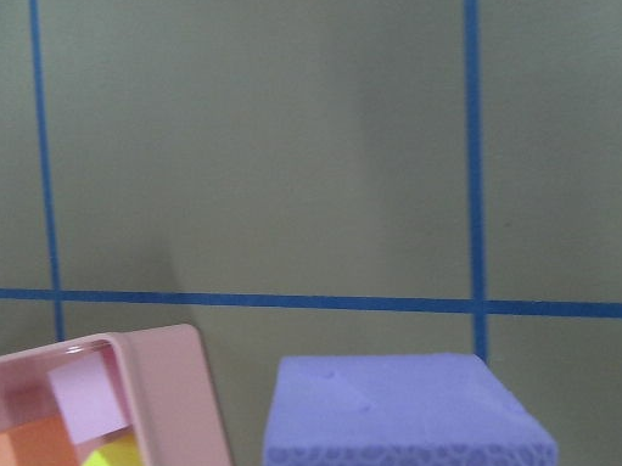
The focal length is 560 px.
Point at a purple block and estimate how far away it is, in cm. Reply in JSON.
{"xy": [399, 455], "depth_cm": 9.7}
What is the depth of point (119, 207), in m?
0.497
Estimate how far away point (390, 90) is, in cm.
40.3
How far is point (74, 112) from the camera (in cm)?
50.7
